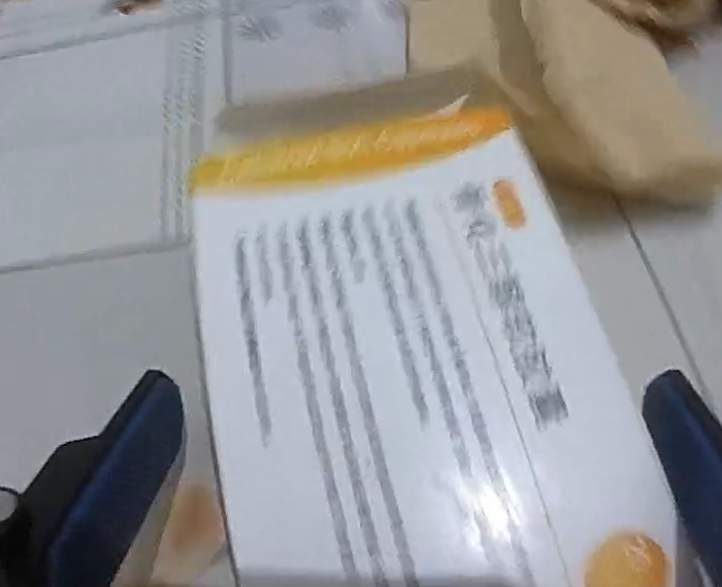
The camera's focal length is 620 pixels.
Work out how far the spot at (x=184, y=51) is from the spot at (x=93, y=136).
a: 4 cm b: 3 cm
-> a: 4 cm
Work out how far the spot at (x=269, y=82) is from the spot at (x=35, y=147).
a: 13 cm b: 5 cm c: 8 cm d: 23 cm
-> c: 8 cm
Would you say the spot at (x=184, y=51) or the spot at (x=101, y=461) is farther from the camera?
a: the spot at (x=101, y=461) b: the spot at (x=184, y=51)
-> b: the spot at (x=184, y=51)
